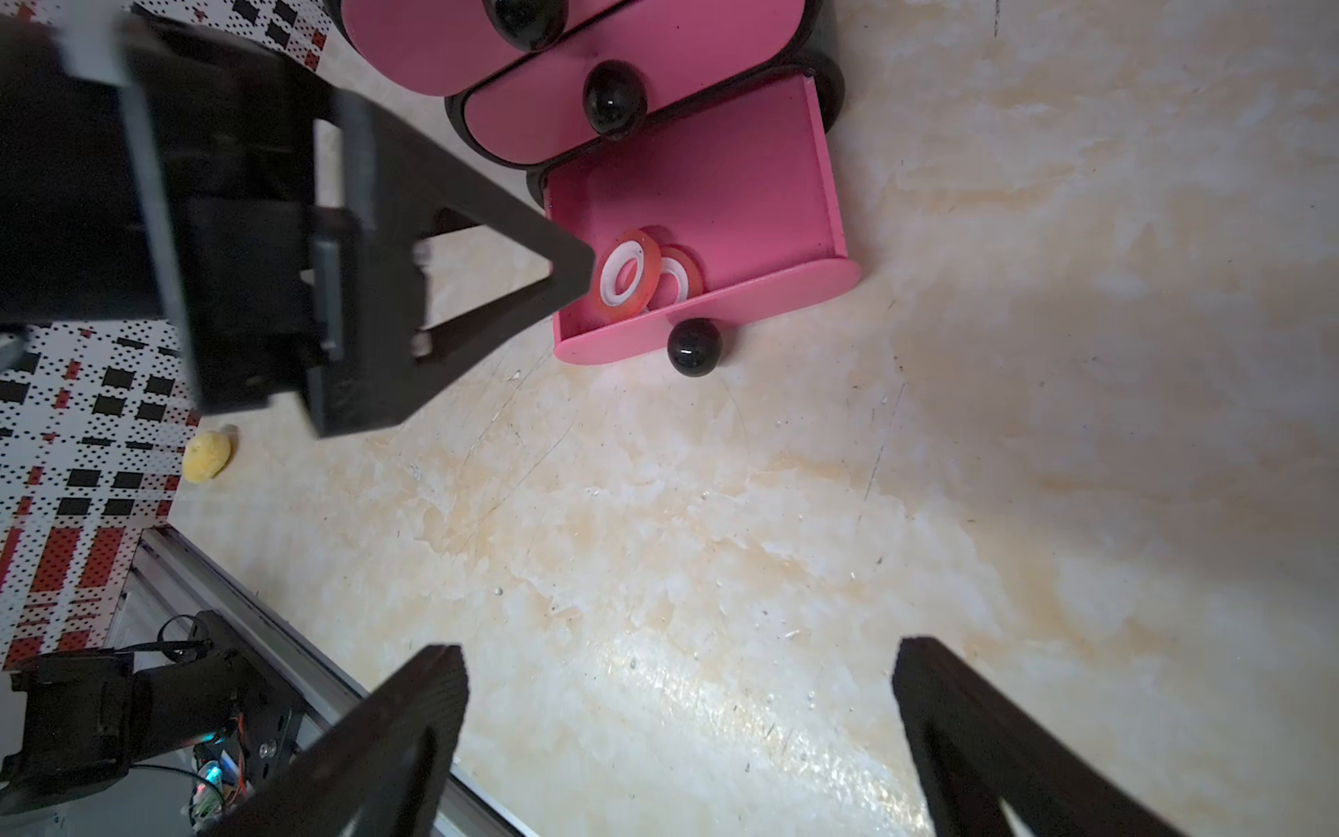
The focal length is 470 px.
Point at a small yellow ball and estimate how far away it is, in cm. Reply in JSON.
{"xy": [206, 455], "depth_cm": 50.1}
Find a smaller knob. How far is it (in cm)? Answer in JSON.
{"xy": [616, 91], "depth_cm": 21.7}
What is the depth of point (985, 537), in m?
0.210
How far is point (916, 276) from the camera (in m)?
0.244
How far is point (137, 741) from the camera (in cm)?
35.0
